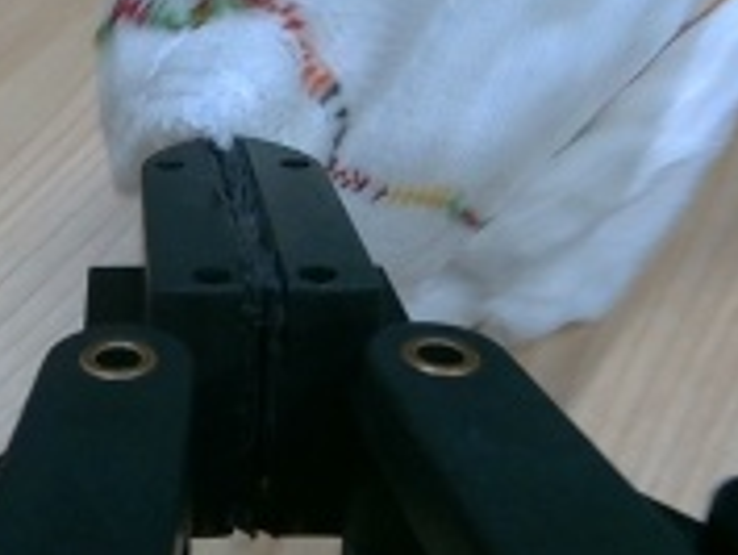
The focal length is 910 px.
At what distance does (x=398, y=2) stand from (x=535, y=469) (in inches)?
3.34

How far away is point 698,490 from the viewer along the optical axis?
186 millimetres

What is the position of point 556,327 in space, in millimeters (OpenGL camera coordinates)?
(36, -10, -198)

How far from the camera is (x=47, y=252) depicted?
195 millimetres

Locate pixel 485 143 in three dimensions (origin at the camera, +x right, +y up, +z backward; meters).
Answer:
(0.018, 0.022, -0.153)

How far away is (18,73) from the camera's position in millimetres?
223

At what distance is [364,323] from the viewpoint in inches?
3.36

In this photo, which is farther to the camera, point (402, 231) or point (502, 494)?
point (402, 231)

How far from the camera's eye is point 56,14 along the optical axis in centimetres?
23.6

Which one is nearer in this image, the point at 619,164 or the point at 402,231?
the point at 402,231

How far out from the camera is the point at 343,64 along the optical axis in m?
0.130

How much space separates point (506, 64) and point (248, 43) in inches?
1.86

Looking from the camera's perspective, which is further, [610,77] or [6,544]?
[610,77]

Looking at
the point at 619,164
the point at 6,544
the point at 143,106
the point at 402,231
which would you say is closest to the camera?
the point at 6,544

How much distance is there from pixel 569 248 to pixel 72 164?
4.41 inches

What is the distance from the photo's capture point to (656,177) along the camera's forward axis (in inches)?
7.38

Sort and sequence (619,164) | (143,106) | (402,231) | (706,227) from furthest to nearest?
(706,227) → (619,164) → (402,231) → (143,106)

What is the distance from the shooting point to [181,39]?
12.7 centimetres

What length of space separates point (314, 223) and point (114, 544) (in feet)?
0.154

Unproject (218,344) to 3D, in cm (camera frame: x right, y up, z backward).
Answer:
(-1.4, -0.6, -8.4)

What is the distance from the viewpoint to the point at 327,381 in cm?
8.6

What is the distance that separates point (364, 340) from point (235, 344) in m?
0.012

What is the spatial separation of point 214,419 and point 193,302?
1.2 cm
